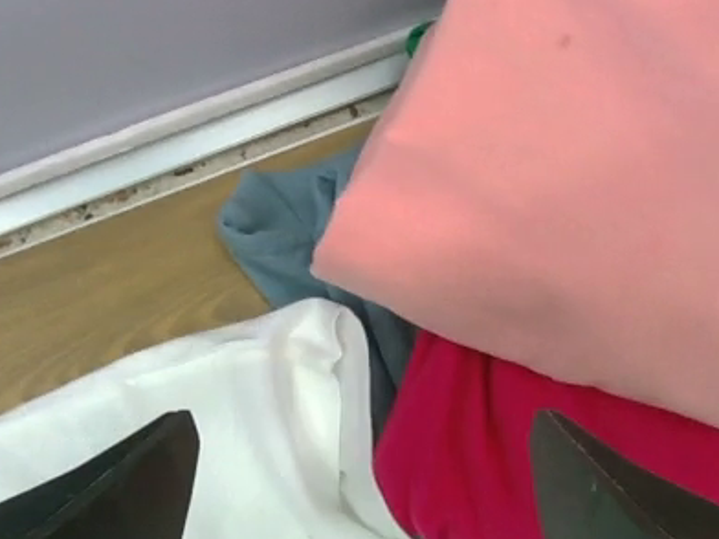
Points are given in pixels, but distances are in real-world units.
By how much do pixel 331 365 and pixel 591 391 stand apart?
0.115 m

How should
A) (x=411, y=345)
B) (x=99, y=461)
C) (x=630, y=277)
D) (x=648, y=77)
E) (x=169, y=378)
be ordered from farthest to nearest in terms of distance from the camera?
(x=169, y=378), (x=411, y=345), (x=648, y=77), (x=630, y=277), (x=99, y=461)

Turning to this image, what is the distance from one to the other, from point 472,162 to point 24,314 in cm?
21.1

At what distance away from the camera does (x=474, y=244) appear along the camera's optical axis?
0.218m

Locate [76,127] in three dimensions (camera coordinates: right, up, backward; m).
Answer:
(-0.127, 0.063, -0.335)

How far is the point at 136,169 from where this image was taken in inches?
13.75

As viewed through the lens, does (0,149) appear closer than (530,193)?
No

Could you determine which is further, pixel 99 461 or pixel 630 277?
pixel 630 277

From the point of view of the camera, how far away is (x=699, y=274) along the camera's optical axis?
213mm

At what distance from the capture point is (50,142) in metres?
0.336

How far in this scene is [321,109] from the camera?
0.365 m

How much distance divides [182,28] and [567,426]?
0.240 meters

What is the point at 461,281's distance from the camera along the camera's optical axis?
0.220m

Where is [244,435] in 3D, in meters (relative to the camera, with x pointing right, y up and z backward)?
(-0.050, -0.073, -0.314)

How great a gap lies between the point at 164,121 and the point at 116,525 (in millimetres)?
270

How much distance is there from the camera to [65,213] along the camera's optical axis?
1.124 feet

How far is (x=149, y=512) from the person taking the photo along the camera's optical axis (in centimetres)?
11.9

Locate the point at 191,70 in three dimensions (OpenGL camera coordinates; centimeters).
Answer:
(-7.4, 8.8, -33.1)

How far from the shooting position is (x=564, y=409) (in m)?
0.238

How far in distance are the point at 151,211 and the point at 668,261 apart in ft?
0.736

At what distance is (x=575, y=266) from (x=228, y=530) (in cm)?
18.9

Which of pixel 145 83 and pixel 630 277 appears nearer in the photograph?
pixel 630 277

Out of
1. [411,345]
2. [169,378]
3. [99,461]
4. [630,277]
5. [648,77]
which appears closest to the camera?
[99,461]
